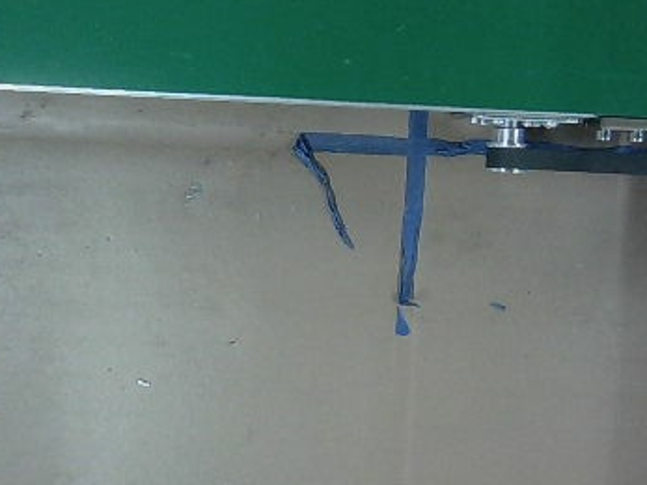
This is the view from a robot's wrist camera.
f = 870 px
1. What distance separates the point at (569, 4) from the camera?
about 15.2 in
2. Could you check if the point at (13, 189) is closer to the camera than 30 in?
yep
3. Find the distance between the point at (133, 334) and the camera.
about 18.4 in
4. Report the depth value at the point at (358, 157).
about 18.2 in
